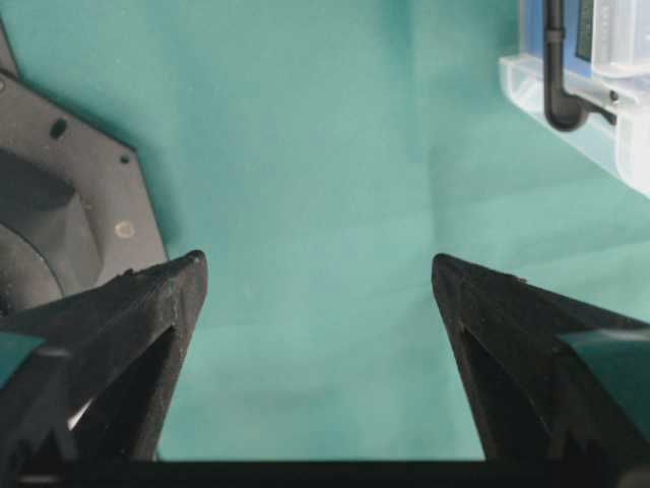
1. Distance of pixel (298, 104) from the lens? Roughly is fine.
Around 40 centimetres
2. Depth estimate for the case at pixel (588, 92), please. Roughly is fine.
Around 30 centimetres
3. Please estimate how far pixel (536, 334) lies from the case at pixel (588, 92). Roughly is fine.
Around 23 centimetres
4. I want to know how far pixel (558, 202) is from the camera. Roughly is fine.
Around 45 centimetres
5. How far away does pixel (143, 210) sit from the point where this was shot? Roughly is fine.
Around 40 centimetres
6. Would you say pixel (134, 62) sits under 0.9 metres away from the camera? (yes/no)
Yes
